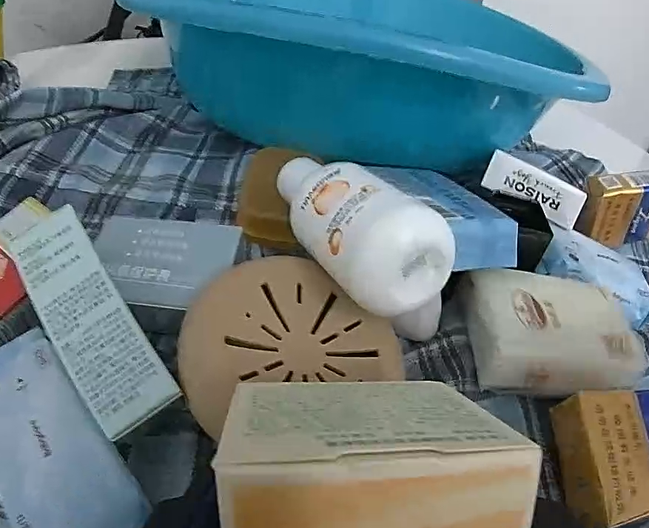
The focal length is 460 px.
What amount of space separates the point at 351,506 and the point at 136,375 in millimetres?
83

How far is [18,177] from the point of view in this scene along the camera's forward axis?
8.23 inches

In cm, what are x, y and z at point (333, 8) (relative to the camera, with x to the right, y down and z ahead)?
(0.4, -26.1, 41.1)

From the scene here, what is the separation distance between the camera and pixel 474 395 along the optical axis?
0.166 meters

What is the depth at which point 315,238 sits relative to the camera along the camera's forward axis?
154 millimetres

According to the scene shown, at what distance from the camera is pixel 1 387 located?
0.123m

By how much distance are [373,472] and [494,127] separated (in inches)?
8.35

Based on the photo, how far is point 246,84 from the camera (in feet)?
0.719

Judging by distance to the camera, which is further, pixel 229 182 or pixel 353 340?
pixel 229 182

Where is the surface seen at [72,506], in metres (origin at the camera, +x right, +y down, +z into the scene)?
(-0.074, 0.064, 0.101)

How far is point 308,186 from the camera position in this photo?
0.541ft

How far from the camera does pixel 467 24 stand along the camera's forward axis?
38.8 centimetres

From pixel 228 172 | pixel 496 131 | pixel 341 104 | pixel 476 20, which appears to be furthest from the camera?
pixel 476 20

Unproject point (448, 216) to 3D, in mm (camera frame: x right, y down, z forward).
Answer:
(47, -19, 170)

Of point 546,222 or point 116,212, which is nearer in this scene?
point 546,222

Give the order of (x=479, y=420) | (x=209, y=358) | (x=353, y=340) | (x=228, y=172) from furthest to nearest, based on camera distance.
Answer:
(x=228, y=172) > (x=353, y=340) > (x=209, y=358) > (x=479, y=420)

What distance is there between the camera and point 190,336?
0.137 m

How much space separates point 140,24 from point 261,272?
4.377ft

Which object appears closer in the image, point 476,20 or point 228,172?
point 228,172

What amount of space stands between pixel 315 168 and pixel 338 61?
0.050 metres

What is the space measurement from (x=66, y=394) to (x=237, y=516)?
89 millimetres

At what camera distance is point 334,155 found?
244 mm
